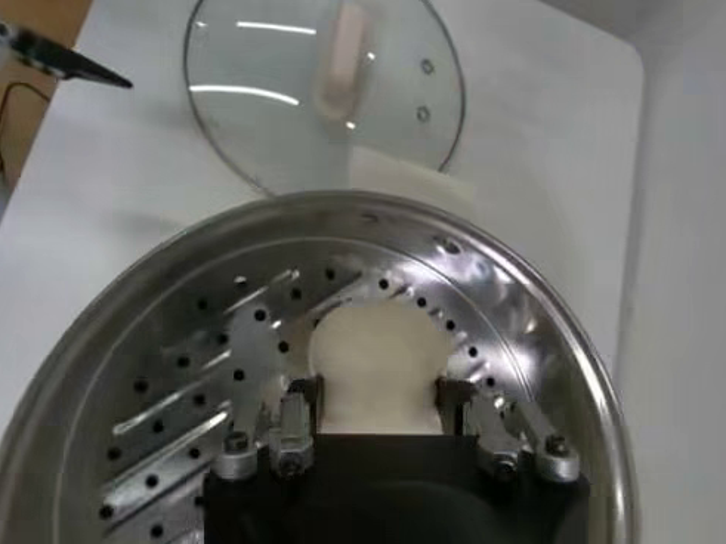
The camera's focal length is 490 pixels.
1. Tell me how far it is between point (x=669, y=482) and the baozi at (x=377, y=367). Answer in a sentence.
The Euclidean distance from point (x=669, y=482) to the baozi at (x=377, y=367) measures 37.8 centimeters.
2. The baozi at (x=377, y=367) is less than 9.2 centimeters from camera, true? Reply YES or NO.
NO
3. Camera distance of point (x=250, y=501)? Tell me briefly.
The picture puts point (x=250, y=501) at a depth of 13.1 centimeters.
